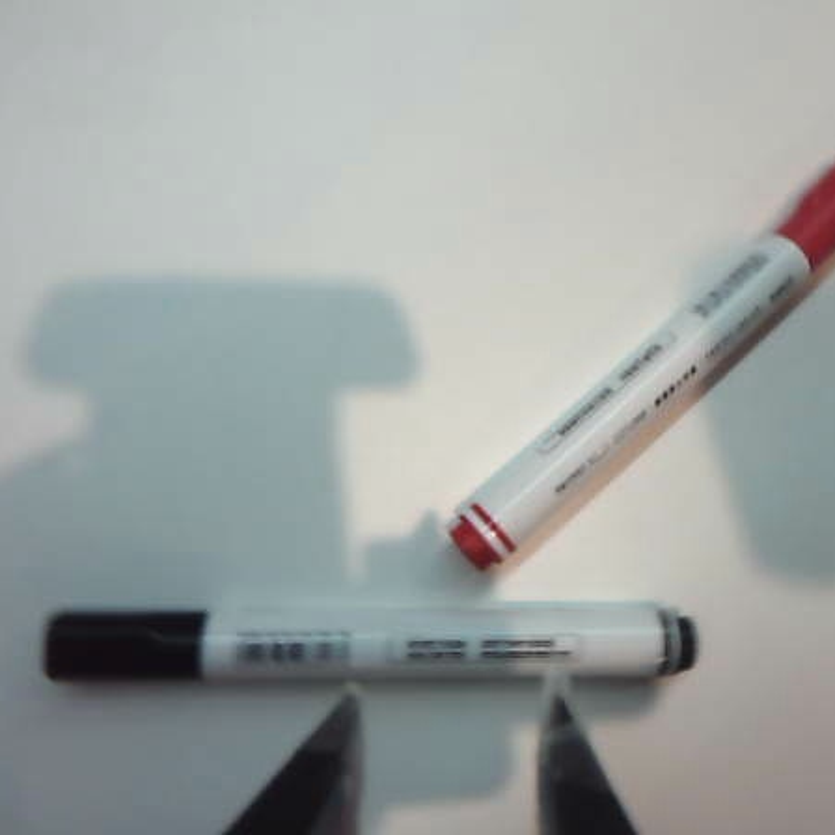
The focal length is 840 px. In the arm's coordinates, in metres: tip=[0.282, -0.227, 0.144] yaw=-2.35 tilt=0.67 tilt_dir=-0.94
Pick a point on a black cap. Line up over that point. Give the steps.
Black cap: at (92, 643)
Where the gripper would land: (436, 621)
Gap right in the picture ≈ -0.071 m
Gap up in the picture ≈ -0.006 m
Picture right, in the arm's axes = (cos(yaw), sin(yaw)) = (cos(-2.35), sin(-2.35)) = (-0.703, -0.711)
Picture up, in the arm's axes = (-sin(yaw), cos(yaw)) = (0.711, -0.703)
Move = gap right * picture right + gap up * picture up = -0.071 * (-0.703, -0.711) + (-0.006) * (0.711, -0.703) = (0.046, 0.055) m
New position = tip + move = (0.282, -0.227) + (0.046, 0.055) = (0.328, -0.172) m
Distance to move = sqrt(0.046^2 + 0.055^2) = 0.072 m
Lined up before the move (within 0.02 m)? 0.072 >= 0.02, so no
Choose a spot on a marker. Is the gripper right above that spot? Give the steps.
Marker: at (766, 276)
Where the gripper would land: (436, 621)
Gap right in the picture ≈ 0.080 m
Gap up in the picture ≈ 0.086 m
Picture right, in the arm's axes = (cos(yaw), sin(yaw)) = (cos(-2.35), sin(-2.35)) = (-0.703, -0.711)
Picture up, in the arm's axes = (-sin(yaw), cos(yaw)) = (0.711, -0.703)
Move = gap right * picture right + gap up * picture up = 0.080 * (-0.703, -0.711) + 0.086 * (0.711, -0.703) = (0.005, -0.117) m
New position = tip + move = (0.282, -0.227) + (0.005, -0.117) = (0.287, -0.344) m
Distance to move = sqrt(0.005^2 + (-0.117)^2) = 0.117 m
Lined up (within 0.02 m)? 0.117 >= 0.02, so no
